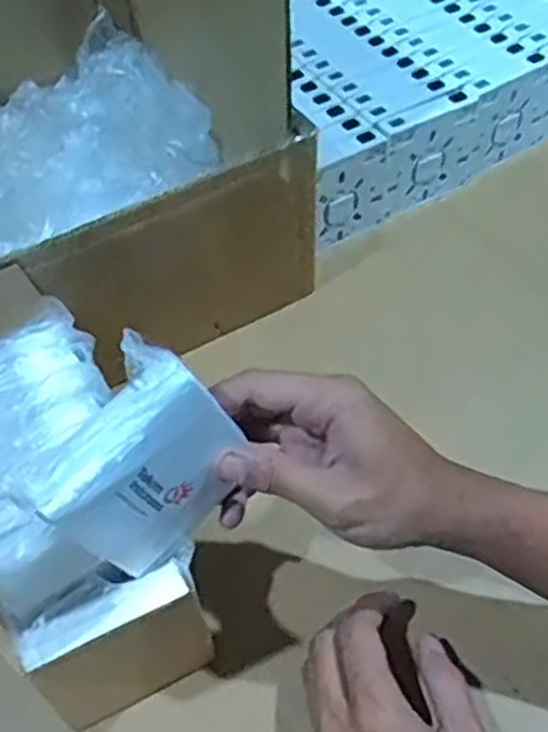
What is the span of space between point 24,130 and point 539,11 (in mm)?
468

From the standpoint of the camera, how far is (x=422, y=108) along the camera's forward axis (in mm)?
643

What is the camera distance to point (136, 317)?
0.541m

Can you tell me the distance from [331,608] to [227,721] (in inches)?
3.41

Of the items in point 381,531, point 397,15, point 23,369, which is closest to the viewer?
point 381,531

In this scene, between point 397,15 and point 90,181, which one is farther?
point 397,15

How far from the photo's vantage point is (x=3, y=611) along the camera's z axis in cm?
36.7

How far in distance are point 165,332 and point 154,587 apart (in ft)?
0.767

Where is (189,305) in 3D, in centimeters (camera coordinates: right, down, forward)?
(-6.3, -4.4, 56.6)

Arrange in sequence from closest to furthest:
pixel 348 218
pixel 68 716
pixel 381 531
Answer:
pixel 381 531 → pixel 68 716 → pixel 348 218

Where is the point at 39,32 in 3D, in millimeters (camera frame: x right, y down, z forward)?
(-206, -289, 669)

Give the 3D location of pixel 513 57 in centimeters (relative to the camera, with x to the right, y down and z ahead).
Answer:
(20.1, -26.1, 68.5)

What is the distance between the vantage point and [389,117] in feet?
2.091

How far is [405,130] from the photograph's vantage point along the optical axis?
0.631 m

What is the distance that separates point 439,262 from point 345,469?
33.4 cm

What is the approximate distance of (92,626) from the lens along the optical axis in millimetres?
365

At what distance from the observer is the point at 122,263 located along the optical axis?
50.7cm

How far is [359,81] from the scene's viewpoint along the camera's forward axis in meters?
0.670

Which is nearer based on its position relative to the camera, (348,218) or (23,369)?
(23,369)

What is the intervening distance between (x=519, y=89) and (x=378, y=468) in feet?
1.476

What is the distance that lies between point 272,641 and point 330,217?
13.52 inches

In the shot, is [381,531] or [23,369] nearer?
[381,531]

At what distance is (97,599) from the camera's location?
0.372 m
